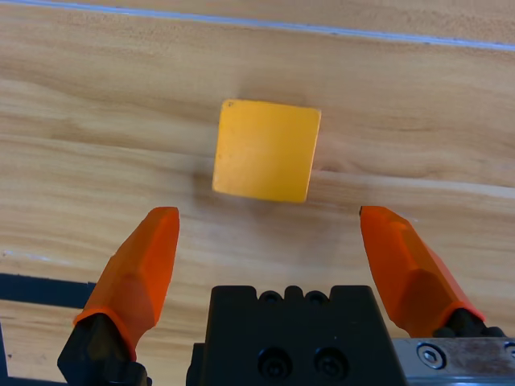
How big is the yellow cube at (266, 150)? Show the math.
Actual size ≈ 3.9 cm
Edges: (216, 144), (313, 157)
Size in pixels = √((313 - 216)² + (157 - 144)²) = 98 px
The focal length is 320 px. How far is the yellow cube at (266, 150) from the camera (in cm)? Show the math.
Depth = focal length · actual size / size in pixels = 320 · 3.9 / 98 = 12.7 cm
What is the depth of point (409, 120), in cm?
15.6
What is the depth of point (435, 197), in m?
0.17
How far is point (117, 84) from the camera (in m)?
0.16
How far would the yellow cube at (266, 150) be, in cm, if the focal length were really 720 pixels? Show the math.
Depth = focal length · actual size / size in pixels = 720 · 3.9 / 98 = 28.7 cm
